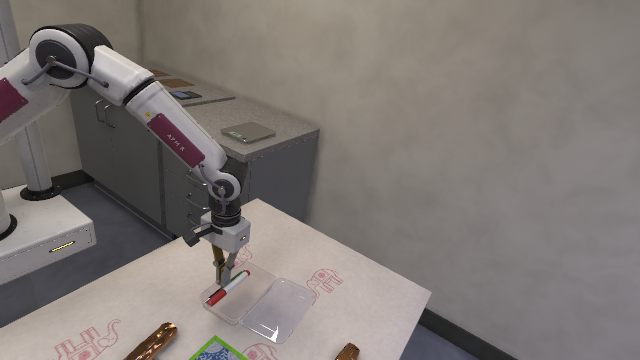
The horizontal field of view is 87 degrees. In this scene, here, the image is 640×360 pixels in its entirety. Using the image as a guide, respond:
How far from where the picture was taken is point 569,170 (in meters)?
1.281

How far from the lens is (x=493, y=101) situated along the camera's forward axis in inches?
53.08

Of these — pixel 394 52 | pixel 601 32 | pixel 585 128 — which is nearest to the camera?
pixel 601 32

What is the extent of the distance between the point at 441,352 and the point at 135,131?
6.580 ft

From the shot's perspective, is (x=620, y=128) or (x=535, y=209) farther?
(x=535, y=209)

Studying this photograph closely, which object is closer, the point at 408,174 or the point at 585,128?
the point at 585,128

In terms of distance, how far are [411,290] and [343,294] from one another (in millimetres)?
220

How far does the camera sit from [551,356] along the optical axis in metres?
1.536

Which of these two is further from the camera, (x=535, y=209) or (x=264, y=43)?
(x=264, y=43)

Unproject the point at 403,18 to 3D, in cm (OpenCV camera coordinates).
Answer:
(35.7, -69.0, 143.6)

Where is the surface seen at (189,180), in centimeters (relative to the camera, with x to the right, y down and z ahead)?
(-66.2, 0.3, 170.7)

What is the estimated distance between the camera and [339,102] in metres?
1.728

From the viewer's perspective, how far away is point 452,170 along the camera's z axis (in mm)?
1521

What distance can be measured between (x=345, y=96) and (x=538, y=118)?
0.839 meters

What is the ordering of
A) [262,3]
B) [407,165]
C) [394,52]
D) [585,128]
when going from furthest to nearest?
1. [262,3]
2. [407,165]
3. [394,52]
4. [585,128]

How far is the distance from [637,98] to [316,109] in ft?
4.220

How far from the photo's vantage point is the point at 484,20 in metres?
1.281

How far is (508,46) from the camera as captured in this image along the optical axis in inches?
49.82

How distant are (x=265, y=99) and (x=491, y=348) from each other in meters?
1.792

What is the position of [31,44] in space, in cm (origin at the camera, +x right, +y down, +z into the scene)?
(-46.0, -21.6, 53.6)

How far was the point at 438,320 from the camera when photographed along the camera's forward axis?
70.60 inches

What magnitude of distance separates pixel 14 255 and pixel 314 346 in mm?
701

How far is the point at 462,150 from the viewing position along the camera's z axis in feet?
4.826
